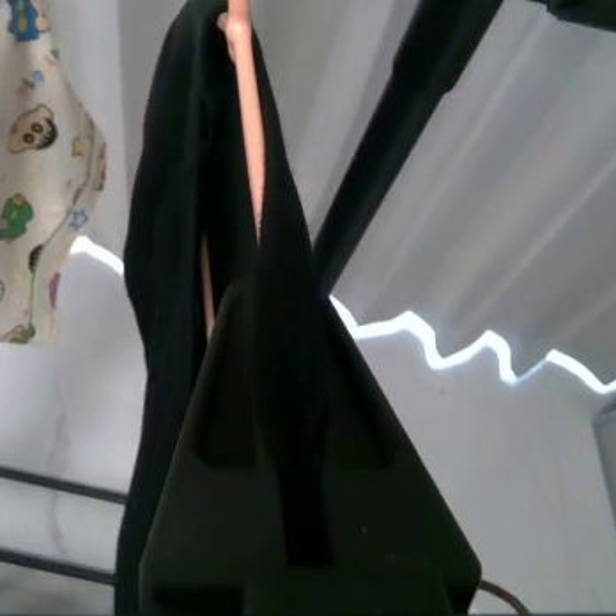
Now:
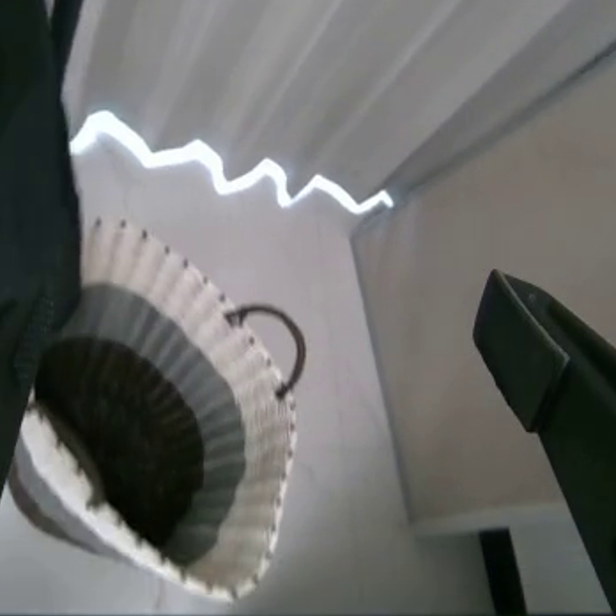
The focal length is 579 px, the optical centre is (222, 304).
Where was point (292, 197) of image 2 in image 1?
[520, 373]
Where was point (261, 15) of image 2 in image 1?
[489, 201]
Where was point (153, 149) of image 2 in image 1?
[360, 322]
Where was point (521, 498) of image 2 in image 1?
out of view
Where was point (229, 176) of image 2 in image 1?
[445, 352]
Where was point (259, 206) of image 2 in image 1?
[478, 380]
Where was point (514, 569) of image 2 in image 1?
out of view
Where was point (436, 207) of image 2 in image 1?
out of view
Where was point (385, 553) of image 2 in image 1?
out of view
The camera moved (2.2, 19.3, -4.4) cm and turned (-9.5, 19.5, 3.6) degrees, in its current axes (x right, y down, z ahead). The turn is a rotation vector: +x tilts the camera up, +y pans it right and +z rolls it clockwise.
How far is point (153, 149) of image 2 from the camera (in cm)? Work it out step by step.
Match in image 1: (360, 322)
Lens distortion: small
Corrected for the turn = (360, 322) rotated by (9.5, -19.5, -3.6) degrees = (158, 223)
Parallax in y = 223 − 149 = 74 px
Pixels from centre = 223 − 304 = -81 px
Depth = (focal length × move down − pixels from centre × move ahead) / parallax = (579 × 19.3 − (-81) × (-4.4)) / 74 = (11174.7 − 356.4) / 74 = 10818.3 / 74 = 146.2 cm
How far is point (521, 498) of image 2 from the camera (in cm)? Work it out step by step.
Match in image 1: out of view, so can't triangulate
Estimated depth ≈ 111.6 cm
